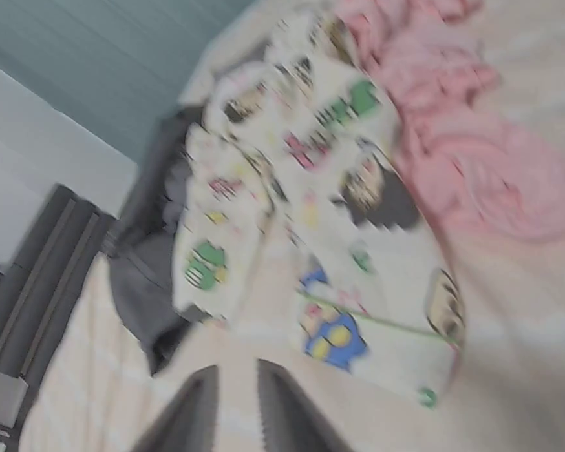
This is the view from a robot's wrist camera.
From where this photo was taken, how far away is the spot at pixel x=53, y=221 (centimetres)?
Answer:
176.4 cm.
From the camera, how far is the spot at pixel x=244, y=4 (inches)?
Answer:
49.9 in.
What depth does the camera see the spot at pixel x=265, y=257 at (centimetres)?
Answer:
32.4 cm.
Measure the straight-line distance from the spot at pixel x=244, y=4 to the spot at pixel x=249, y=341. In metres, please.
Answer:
1.457 m.
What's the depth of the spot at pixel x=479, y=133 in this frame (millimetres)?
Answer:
207 mm.
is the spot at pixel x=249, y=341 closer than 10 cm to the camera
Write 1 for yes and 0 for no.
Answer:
0
